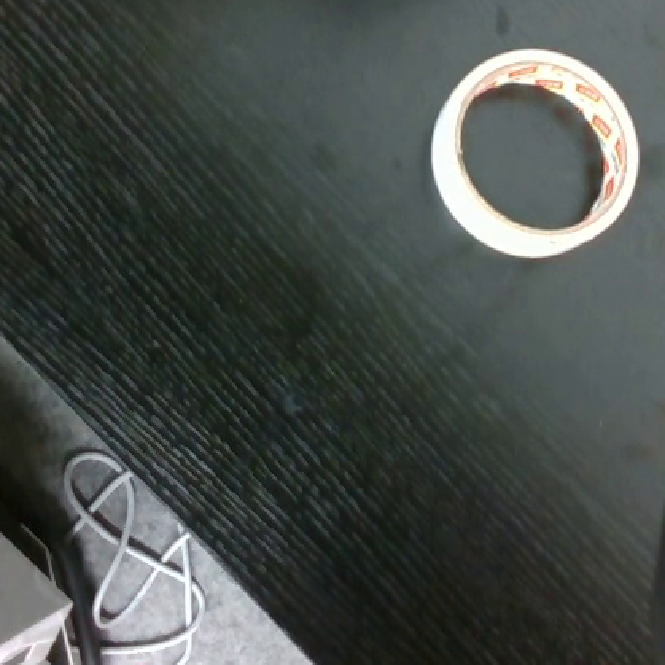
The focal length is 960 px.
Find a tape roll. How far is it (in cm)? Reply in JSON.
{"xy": [548, 69], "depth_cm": 46.2}
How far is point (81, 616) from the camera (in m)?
1.102
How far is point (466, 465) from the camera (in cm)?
43.5
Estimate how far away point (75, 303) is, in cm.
41.0
